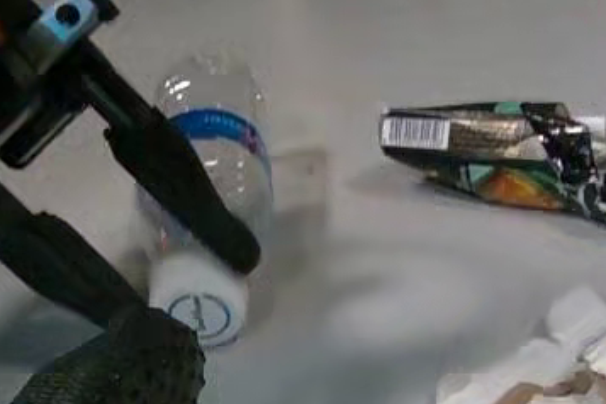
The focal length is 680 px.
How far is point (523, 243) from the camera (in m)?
0.249
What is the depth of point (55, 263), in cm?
21.9
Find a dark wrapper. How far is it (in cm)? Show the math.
Pixel: (518, 155)
Edges: (543, 209), (564, 106)
Size in pixels = √((564 − 543)² + (209 − 106)²) = 105 px
True size ≈ 4.2 cm
Distance from the camera = focal length × true size ÷ size in pixels = 680 × 4.2 ÷ 105 = 27.2 cm
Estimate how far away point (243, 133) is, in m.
0.272
